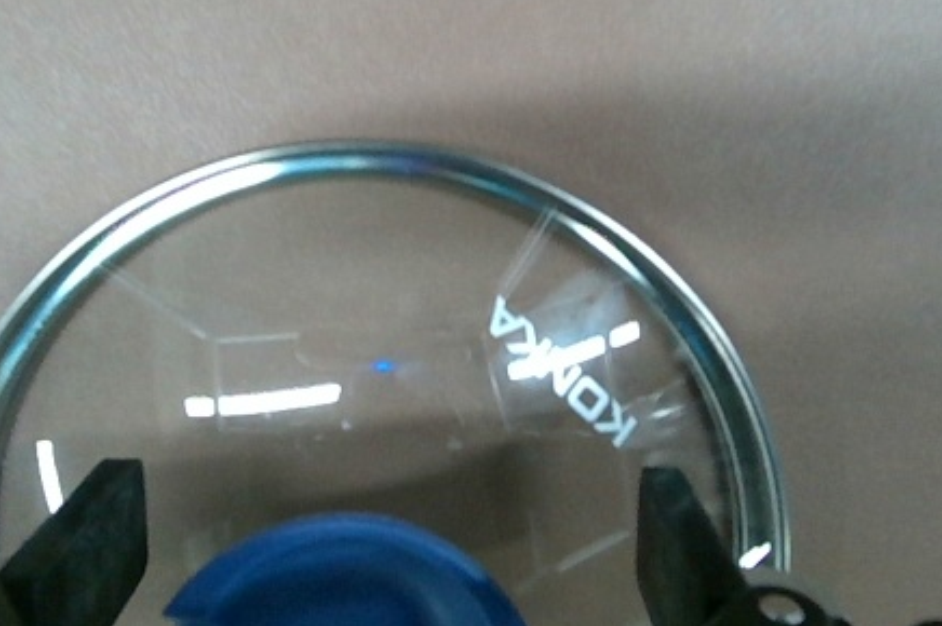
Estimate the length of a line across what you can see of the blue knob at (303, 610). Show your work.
True size ≈ 5.6 cm
Opposite edges: (167, 610), (513, 610)
Size in the image = 513 - 167 = 346 px
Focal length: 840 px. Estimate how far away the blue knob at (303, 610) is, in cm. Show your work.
Depth = focal length · true size / size in the image = 840 · 5.6 / 346 = 13.6 cm
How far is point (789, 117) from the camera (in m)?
0.17
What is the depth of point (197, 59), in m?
0.17
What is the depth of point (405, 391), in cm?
17.3
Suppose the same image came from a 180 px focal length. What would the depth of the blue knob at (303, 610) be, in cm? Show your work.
Depth = focal length · true size / size in the image = 180 · 5.6 / 346 = 2.9 cm
